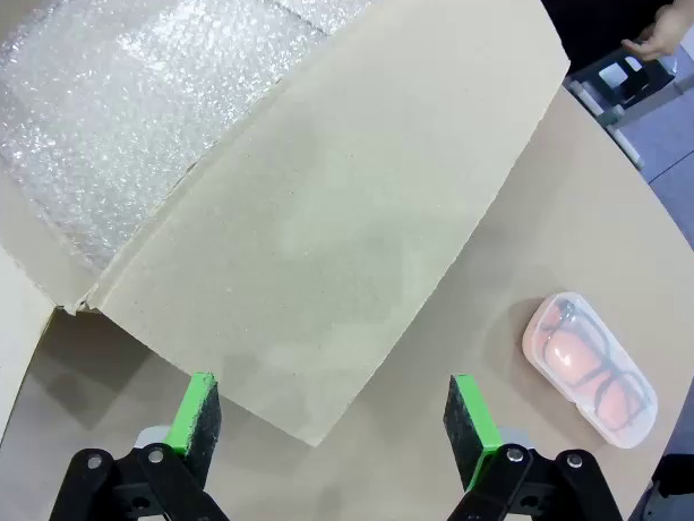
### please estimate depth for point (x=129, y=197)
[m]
roughly 0.222 meters

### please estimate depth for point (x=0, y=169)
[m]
roughly 0.197 meters

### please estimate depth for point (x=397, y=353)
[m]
roughly 0.252 meters

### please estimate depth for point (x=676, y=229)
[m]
roughly 0.322 meters

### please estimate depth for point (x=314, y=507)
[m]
roughly 0.231 meters

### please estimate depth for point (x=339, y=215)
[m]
roughly 0.175 meters

